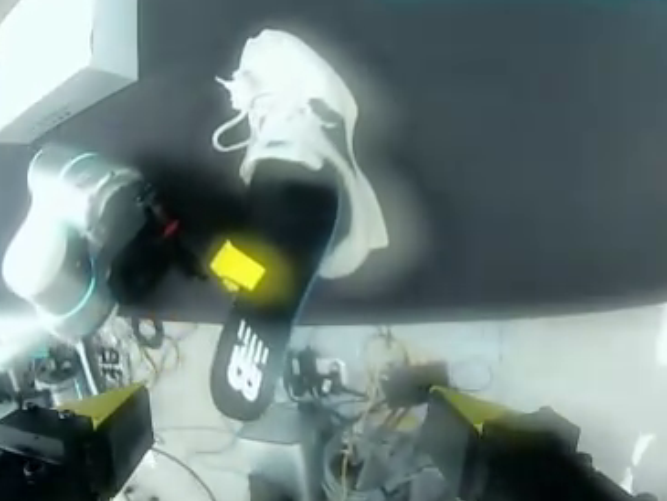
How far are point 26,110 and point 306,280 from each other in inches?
22.92

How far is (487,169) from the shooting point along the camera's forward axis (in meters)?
0.385

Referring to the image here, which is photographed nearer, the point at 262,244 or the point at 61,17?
the point at 262,244

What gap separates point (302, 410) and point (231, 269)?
1054 millimetres

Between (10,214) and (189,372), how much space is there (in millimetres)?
1056

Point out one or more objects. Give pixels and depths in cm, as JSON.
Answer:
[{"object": "insole", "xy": [254, 309], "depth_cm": 29.9}, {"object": "shoe", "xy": [306, 130], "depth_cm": 36.5}]

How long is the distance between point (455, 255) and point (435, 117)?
0.492 feet

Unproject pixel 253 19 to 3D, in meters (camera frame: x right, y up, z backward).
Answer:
(-0.099, 0.305, -0.435)

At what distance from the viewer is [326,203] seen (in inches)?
13.58

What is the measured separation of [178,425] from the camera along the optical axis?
1.605 meters

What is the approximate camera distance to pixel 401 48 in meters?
0.391

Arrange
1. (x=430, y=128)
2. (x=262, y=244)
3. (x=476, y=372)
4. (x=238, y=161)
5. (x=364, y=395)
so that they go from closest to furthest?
(x=262, y=244) → (x=430, y=128) → (x=238, y=161) → (x=476, y=372) → (x=364, y=395)

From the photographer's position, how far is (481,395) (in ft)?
3.482

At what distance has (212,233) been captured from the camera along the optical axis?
49.7cm

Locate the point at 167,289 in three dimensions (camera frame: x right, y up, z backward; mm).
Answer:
(-247, -59, -537)

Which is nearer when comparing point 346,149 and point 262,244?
point 262,244

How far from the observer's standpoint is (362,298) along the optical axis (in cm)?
44.8

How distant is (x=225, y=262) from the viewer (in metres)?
0.305
